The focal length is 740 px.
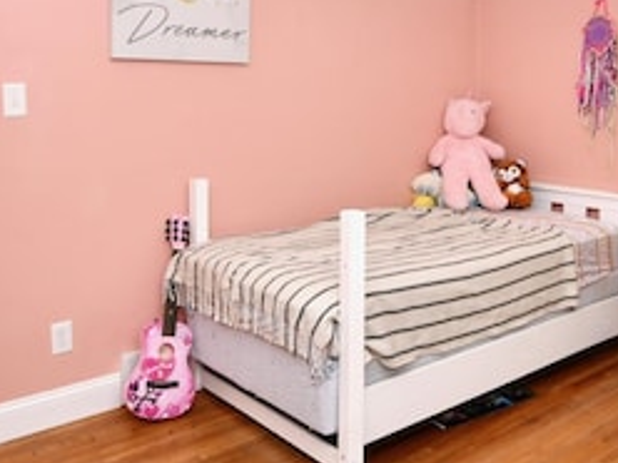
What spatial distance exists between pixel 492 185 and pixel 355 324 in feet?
5.68

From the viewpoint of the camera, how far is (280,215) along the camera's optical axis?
359 cm

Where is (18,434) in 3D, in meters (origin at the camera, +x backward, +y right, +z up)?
(-3.06, -1.06, -0.73)

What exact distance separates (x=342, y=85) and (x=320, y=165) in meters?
0.42

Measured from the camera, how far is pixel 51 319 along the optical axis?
10.1 feet

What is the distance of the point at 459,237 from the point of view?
10.8 ft

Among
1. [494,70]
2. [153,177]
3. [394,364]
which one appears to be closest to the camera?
[394,364]

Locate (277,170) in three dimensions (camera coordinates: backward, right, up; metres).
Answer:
(-3.54, -0.14, 0.30)

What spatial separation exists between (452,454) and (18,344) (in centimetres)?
167

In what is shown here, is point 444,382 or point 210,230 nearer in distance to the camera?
point 444,382

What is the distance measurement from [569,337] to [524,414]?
45cm

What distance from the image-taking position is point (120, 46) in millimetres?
2992

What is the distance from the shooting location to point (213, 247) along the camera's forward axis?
3137 mm

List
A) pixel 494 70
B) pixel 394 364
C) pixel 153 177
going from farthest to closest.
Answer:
pixel 494 70 → pixel 153 177 → pixel 394 364

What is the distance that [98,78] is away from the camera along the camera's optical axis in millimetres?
2985

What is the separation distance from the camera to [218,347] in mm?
3084

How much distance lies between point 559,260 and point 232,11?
5.94 ft

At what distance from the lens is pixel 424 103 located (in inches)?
160

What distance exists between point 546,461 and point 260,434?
1.07 m

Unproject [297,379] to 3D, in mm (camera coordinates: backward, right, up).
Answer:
(-2629, -23, -486)

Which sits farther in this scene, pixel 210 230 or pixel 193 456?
pixel 210 230

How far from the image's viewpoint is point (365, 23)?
12.2 ft

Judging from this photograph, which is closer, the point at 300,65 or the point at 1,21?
the point at 1,21
